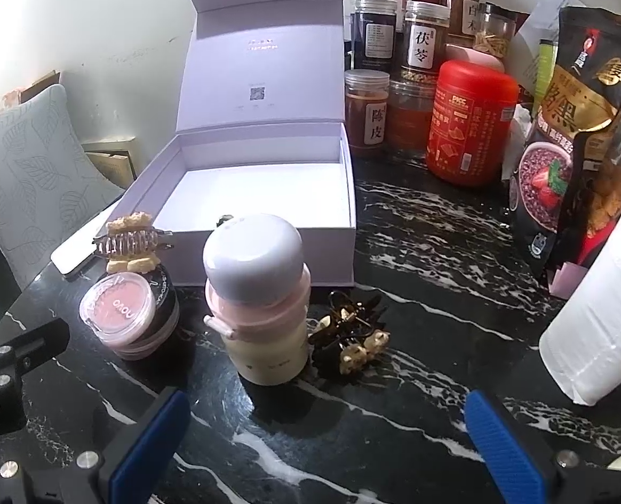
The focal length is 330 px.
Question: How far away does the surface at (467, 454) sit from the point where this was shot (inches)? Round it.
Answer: It's about 6 in away.

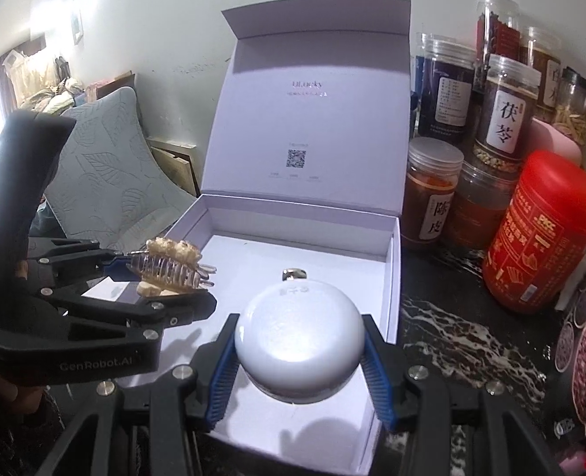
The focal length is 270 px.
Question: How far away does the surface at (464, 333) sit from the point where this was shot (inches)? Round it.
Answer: It's about 8 in away.

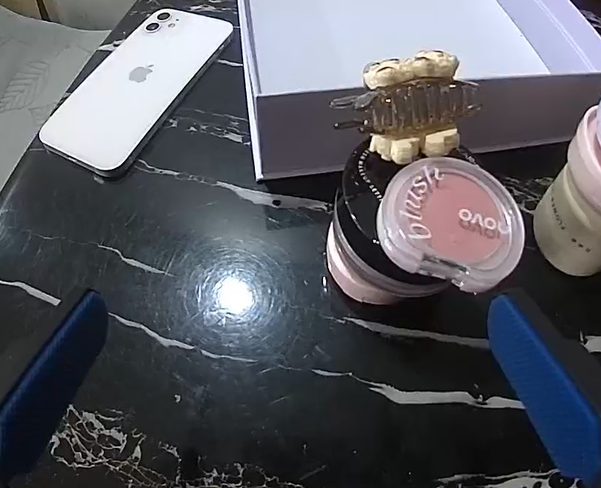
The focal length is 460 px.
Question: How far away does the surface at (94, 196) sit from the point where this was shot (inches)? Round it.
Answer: It's about 9 in away.

